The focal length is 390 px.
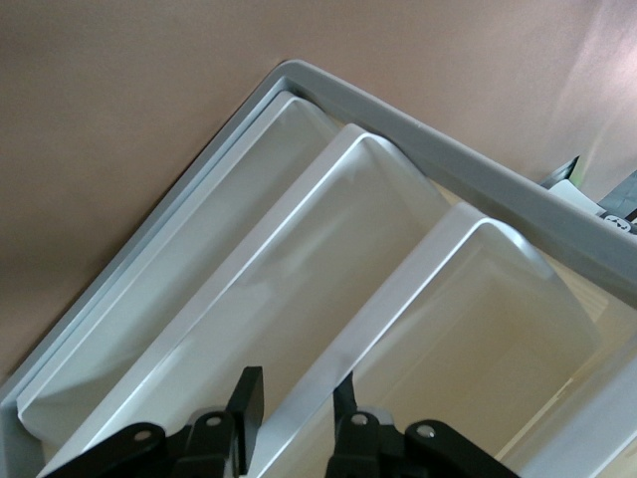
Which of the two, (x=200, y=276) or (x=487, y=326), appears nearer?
(x=487, y=326)

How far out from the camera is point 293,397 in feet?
0.463

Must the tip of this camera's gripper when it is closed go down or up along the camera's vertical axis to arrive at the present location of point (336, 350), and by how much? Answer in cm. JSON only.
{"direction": "up", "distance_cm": 2.3}

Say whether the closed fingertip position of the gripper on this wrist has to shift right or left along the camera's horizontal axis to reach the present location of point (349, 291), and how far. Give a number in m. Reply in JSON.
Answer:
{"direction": "right", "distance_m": 0.026}

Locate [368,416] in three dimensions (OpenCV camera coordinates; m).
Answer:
(0.014, 0.053, 0.117)

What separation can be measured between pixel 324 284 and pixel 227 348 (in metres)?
0.061

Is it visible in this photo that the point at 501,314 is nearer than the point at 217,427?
No

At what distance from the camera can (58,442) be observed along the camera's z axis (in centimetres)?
22.8

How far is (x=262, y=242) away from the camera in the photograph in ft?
0.568

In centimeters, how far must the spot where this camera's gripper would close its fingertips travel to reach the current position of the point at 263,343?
4.8

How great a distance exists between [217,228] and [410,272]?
133 millimetres

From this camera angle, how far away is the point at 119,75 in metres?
0.181

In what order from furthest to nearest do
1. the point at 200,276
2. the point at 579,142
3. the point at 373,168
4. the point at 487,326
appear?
the point at 579,142
the point at 200,276
the point at 487,326
the point at 373,168

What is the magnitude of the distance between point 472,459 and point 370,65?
9.72 inches

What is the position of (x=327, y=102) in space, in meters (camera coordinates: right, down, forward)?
(0.003, -0.073, 0.200)

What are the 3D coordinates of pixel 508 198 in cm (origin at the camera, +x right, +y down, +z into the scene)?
(6.9, -1.6, 14.1)

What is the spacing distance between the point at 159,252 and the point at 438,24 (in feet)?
0.827

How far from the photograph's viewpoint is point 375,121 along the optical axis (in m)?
0.177

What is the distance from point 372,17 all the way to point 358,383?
0.222 m

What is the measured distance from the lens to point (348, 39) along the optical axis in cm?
24.4

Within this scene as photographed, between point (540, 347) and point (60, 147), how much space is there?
0.263 m

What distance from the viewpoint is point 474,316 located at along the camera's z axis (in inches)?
7.92

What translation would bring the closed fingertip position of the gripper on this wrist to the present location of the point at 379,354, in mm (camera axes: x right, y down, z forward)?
(40, -6, 31)

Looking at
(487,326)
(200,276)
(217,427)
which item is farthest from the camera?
(200,276)

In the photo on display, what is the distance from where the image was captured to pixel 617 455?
0.104 metres

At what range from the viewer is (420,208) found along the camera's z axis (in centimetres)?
19.1

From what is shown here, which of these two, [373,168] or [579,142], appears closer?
[373,168]
